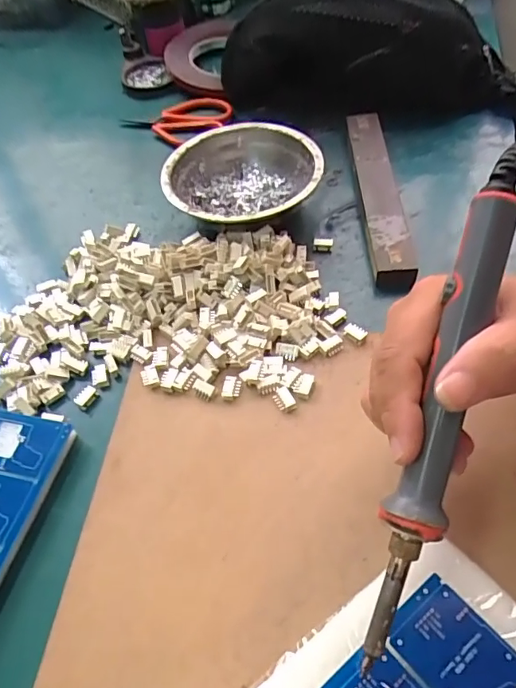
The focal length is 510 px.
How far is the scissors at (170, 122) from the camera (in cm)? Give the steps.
Edges: (121, 125), (232, 109)
Physical span across the line of sight ≈ 11.2 cm
Apparent span = √((232 − 121)² + (125 − 109)²) = 112 px
Depth = focal length × physical span / apparent span = 510 × 11.2 / 112 = 51.0 cm
